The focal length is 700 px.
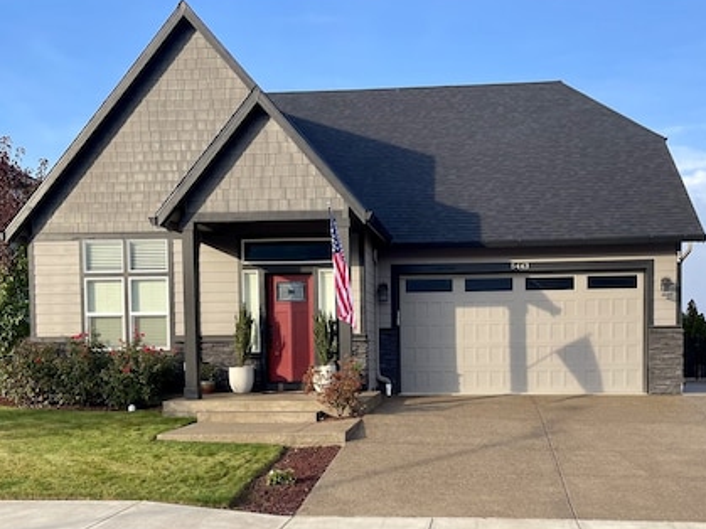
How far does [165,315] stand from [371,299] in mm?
3913

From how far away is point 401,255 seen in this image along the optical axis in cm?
1388

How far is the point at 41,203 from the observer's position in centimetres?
1392

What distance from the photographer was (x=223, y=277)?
13.3 m

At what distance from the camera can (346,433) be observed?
9325 millimetres

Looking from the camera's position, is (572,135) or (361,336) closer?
(361,336)

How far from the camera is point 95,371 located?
41.0ft

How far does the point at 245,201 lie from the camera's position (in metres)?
11.6

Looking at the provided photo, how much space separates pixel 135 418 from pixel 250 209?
12.2ft

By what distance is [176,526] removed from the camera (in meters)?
6.44

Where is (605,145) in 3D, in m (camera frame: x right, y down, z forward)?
(5.59, -2.63, 15.10)

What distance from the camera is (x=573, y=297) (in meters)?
13.4

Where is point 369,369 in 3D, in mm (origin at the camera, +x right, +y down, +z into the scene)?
(301, 1812, 12142)

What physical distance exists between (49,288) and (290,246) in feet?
15.6

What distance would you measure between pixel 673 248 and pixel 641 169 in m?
2.18

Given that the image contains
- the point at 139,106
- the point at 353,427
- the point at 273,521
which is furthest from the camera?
the point at 139,106

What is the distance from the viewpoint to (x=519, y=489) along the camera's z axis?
7287mm

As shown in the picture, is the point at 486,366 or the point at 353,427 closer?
the point at 353,427

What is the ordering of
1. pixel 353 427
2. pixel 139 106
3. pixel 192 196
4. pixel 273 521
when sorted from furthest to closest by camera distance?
pixel 139 106 > pixel 192 196 > pixel 353 427 > pixel 273 521

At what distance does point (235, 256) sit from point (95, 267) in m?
2.83

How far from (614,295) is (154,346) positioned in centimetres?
886

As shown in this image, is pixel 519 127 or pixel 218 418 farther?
pixel 519 127

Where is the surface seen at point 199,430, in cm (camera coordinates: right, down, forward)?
(-209, 228, 992)
